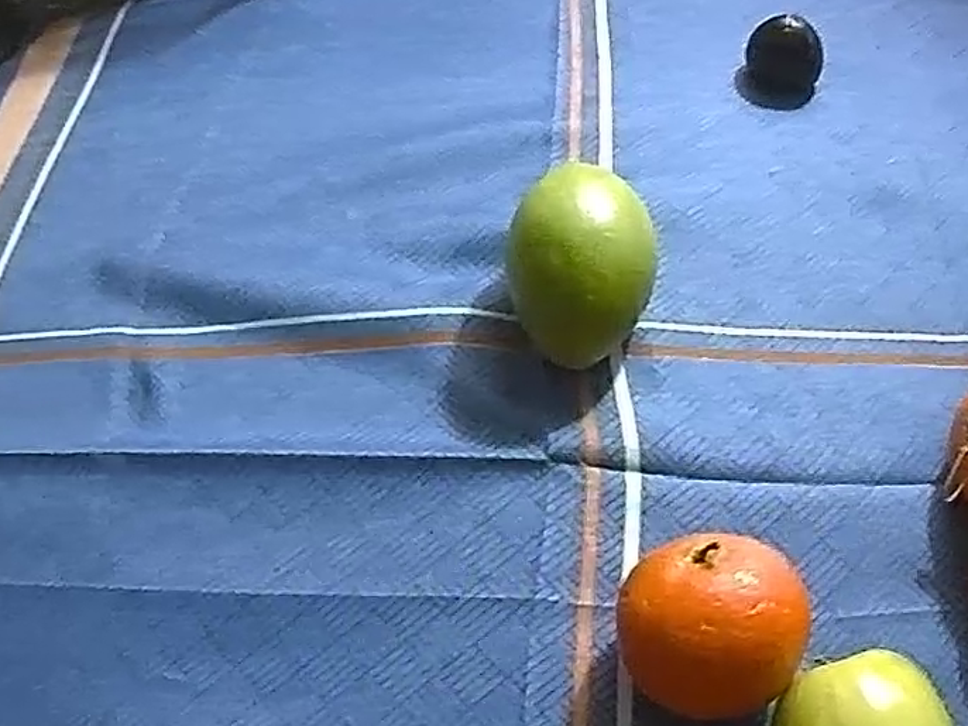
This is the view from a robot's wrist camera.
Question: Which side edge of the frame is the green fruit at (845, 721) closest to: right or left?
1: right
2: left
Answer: 1

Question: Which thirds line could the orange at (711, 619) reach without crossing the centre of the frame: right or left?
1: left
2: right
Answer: 2

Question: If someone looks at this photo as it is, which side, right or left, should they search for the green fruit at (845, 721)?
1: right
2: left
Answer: 1

